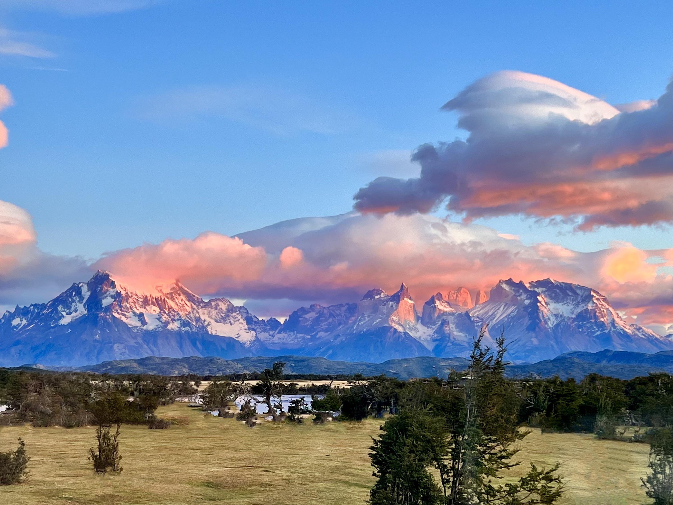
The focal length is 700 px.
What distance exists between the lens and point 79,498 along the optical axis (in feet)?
124

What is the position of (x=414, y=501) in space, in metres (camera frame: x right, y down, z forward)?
(3.44, 11.03, 31.17)

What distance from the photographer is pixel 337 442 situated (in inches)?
3097

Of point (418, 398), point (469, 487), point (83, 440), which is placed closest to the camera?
point (469, 487)

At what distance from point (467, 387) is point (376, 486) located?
7.19 m

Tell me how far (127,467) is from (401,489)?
27080mm

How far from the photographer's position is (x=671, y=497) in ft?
131

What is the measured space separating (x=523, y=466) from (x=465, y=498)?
3127 centimetres

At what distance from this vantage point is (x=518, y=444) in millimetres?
76874

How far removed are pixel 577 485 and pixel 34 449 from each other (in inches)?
1786

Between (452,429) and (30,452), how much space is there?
43.6 metres

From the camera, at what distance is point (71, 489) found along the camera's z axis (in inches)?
1594

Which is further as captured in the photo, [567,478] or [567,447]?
[567,447]

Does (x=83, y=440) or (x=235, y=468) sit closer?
(x=235, y=468)

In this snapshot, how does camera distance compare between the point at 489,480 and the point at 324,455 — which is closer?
the point at 489,480

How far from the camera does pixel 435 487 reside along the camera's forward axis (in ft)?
102

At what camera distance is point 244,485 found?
45.2m

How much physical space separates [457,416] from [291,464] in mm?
30233

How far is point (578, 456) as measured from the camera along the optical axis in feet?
225

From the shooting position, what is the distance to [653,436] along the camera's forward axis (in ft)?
170

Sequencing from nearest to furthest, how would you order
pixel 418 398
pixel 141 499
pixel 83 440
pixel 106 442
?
1. pixel 141 499
2. pixel 106 442
3. pixel 418 398
4. pixel 83 440

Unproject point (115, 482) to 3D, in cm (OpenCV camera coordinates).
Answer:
(-1369, 1426, 4359)

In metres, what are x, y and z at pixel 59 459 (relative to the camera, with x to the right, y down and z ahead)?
(-21.50, 16.15, 54.82)
